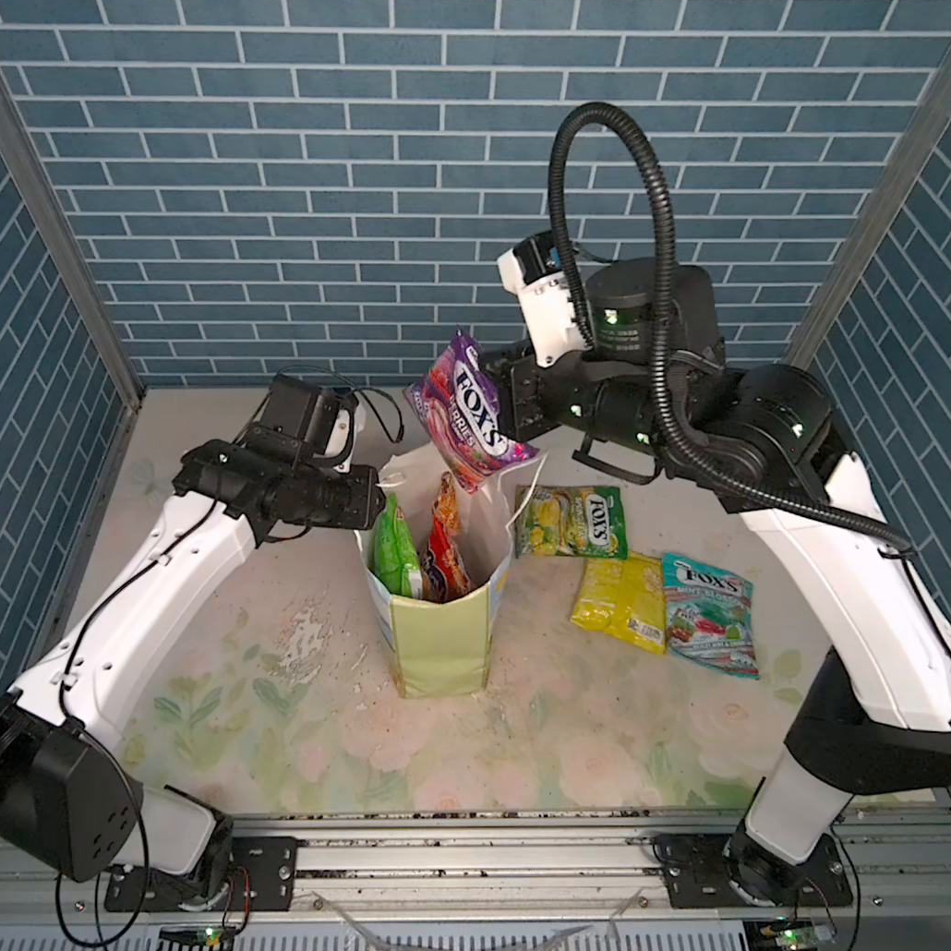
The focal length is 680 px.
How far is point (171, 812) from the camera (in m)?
0.578
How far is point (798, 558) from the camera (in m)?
0.416
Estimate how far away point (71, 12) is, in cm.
79.7
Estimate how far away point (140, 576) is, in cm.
47.2
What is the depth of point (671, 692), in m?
0.894
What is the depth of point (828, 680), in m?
0.508
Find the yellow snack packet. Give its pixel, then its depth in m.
(625, 597), 0.943 m
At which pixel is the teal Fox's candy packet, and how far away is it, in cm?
(711, 612), 90.8 cm
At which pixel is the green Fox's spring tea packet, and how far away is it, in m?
(571, 521), 1.011 m
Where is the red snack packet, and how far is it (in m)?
(440, 571), 0.854 m
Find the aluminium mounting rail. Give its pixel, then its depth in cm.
(392, 911), 73.6 cm
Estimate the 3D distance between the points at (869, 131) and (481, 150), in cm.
52.1
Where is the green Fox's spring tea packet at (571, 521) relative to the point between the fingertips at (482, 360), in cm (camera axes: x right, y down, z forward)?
16.2, 18.4, 40.9
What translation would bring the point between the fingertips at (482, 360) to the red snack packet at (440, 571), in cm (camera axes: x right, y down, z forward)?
-3.3, 23.1, 25.3
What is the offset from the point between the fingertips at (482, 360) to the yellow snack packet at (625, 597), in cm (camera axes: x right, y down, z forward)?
22.4, 28.4, 34.2
